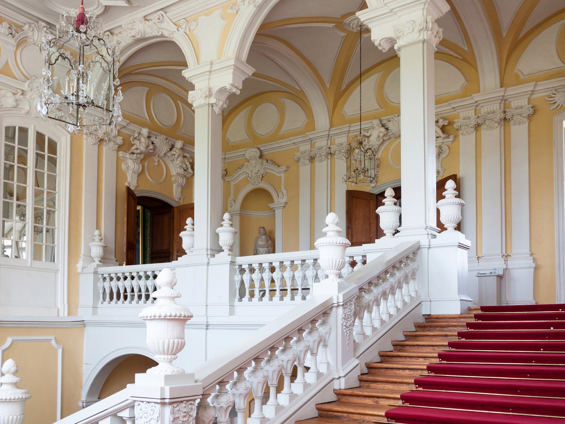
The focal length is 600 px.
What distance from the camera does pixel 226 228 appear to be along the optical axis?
8230mm

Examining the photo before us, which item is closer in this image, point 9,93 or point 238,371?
point 238,371

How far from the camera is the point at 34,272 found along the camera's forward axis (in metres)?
9.66

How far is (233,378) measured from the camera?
4.08 metres

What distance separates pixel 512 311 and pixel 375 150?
5.93 metres

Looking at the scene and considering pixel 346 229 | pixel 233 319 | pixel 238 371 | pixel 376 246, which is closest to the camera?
pixel 238 371

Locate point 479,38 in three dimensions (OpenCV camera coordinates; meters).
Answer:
(3.29, -2.90, 10.03)

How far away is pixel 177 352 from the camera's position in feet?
11.0

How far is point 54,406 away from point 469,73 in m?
9.00

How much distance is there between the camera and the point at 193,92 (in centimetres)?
931

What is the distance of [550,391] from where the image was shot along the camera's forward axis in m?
4.25

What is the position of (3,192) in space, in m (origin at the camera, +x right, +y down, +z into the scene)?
(-4.34, -0.30, 9.43)

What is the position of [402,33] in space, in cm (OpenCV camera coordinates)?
(144, -213, 717)

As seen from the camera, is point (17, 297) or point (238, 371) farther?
point (17, 297)

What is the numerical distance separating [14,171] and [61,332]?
2.71 metres

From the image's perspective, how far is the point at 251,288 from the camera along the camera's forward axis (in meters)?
9.02

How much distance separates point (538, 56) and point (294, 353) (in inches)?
309

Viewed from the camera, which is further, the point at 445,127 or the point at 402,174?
the point at 445,127

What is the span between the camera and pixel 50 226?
10030mm

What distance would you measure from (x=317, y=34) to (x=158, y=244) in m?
5.46

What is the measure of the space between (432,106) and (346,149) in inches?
198

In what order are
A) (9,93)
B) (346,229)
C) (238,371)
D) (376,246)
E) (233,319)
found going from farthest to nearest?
1. (346,229)
2. (9,93)
3. (233,319)
4. (376,246)
5. (238,371)

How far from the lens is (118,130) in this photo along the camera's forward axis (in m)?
11.4
